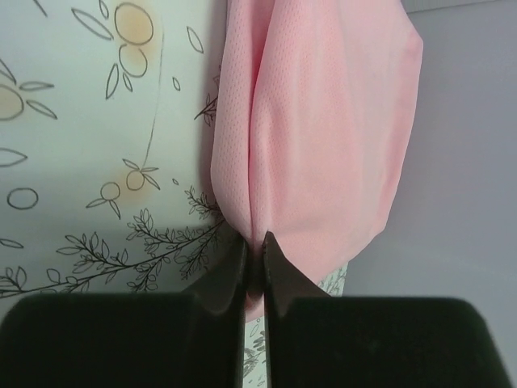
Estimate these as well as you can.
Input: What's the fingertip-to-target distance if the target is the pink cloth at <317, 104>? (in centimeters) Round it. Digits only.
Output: 7
